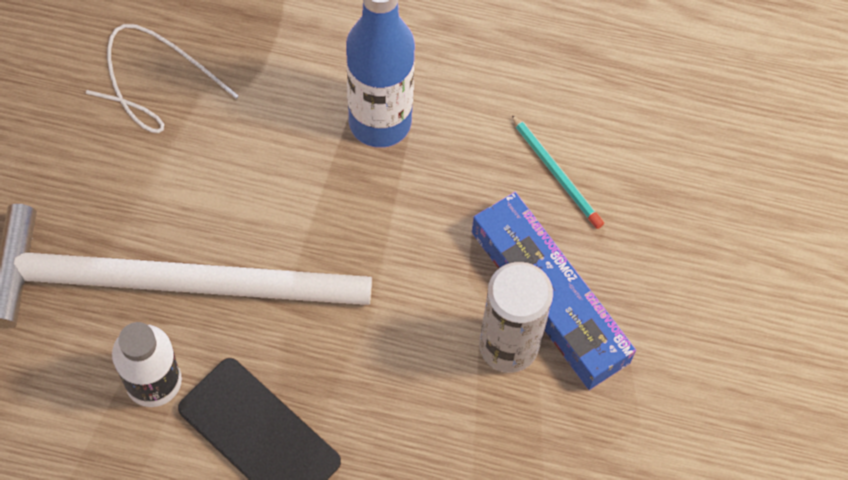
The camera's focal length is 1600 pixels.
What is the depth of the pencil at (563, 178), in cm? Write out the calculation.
Physical size ≈ 13.8 cm
Endpoints: (512, 115), (601, 226)
Size in pixels = sqrt((601 - 512)^2 + (226 - 115)^2) = 142 px
Depth = focal length * physical size / size in pixels = 1600 * 13.8 / 142 = 155.5 cm
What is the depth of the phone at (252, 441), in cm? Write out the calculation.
Physical size ≈ 6.9 cm
Endpoints: (232, 464), (286, 405)
Size in pixels = sqrt((286 - 232)^2 + (464 - 405)^2) = 80 px
Depth = focal length * physical size / size in pixels = 1600 * 6.9 / 80 = 138.0 cm
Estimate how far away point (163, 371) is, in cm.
133.7
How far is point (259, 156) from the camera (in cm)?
149.8
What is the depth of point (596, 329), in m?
1.398
